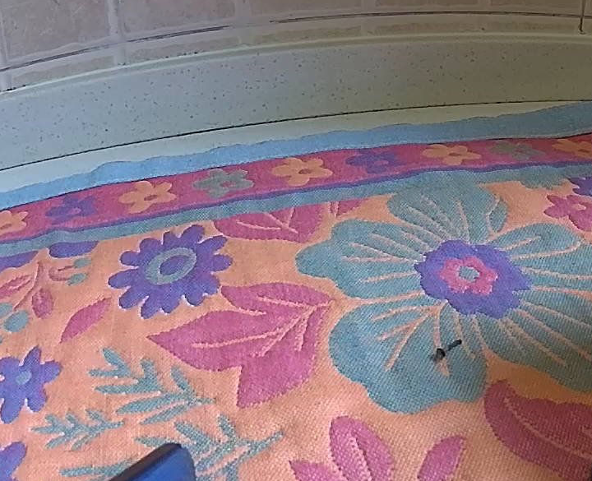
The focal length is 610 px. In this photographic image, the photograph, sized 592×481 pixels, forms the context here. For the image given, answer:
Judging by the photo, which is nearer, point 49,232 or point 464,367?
point 464,367

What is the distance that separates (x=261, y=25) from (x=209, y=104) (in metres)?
0.06

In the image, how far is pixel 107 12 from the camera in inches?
13.15

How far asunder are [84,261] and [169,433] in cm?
10.7

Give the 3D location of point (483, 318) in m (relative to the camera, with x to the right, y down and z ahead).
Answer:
(0.063, 0.026, 0.199)

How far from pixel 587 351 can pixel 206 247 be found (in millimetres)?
151

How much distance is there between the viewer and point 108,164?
32.1 centimetres

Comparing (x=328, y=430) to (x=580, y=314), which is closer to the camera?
(x=328, y=430)

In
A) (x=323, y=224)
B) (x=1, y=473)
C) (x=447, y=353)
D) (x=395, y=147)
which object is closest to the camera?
(x=1, y=473)

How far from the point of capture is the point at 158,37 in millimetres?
347

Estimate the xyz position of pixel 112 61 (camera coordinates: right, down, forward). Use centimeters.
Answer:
(-11.2, -10.8, 34.9)

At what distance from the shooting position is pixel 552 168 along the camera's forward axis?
290 millimetres

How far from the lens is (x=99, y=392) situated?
0.607ft

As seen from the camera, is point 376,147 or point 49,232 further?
point 376,147

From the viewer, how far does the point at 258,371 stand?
0.614 ft

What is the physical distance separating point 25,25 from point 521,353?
12.67 inches

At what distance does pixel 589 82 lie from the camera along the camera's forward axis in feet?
1.25

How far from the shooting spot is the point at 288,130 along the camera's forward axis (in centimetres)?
35.6

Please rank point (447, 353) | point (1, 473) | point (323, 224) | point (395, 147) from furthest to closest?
point (395, 147), point (323, 224), point (447, 353), point (1, 473)

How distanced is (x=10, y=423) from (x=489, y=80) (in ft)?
1.09

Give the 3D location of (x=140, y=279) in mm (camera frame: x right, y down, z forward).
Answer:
(-61, 14, 235)

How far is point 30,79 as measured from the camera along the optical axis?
0.34 meters

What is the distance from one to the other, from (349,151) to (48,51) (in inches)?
7.58
